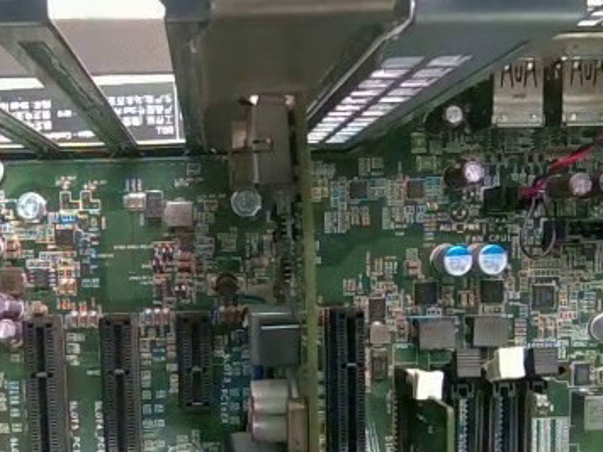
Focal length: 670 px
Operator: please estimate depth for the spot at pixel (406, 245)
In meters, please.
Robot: 0.190 meters.
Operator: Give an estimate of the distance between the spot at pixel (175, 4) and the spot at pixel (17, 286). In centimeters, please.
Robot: 12.2 centimeters.
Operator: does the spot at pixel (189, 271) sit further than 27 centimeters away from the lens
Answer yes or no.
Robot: No.
